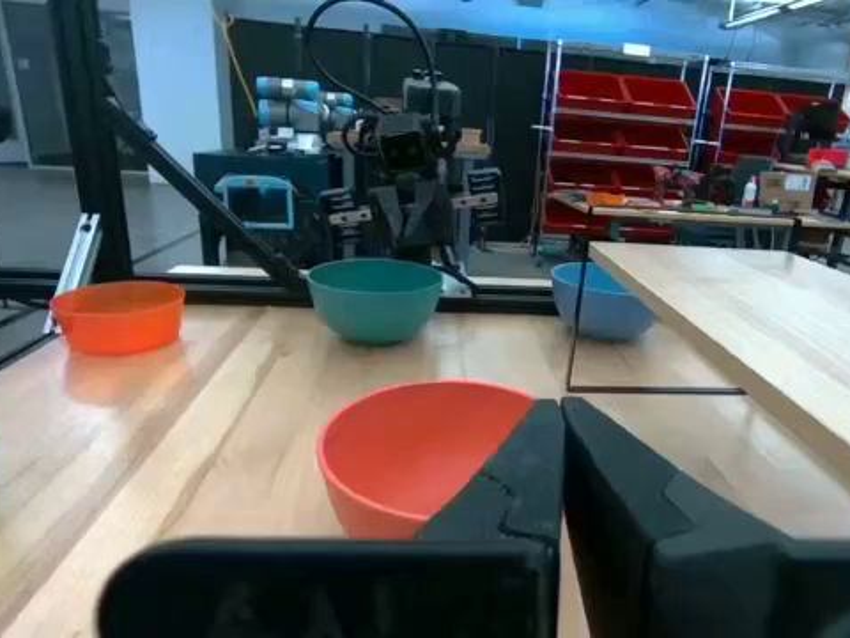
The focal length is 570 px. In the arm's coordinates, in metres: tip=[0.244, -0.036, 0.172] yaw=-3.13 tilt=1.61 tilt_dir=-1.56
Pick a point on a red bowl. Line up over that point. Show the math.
Red bowl: pixel (404, 445)
Where the gripper would land: below the picture
Offset right in the picture ~ -0.062 m
Offset up in the picture ~ 0.231 m
Picture right, in the arm's axes = (cos(yaw), sin(yaw)) = (cos(-3.13), sin(-3.13)) = (-1.000, -0.012)
Picture up, in the arm's axes = (-sin(yaw), cos(yaw)) = (0.012, -1.000)
Move = offset right * picture right + offset up * picture up = -0.062 * (-1.000, -0.012) + 0.231 * (0.012, -1.000) = (0.065, -0.230) m
Target = tip + move = (0.244, -0.036) + (0.065, -0.230) = (0.309, -0.266) m
Length of the move = sqrt(0.065**2 + (-0.230)**2) = 0.239 m
Lined up before the move (within 0.02 m)? 0.239 >= 0.02, so no
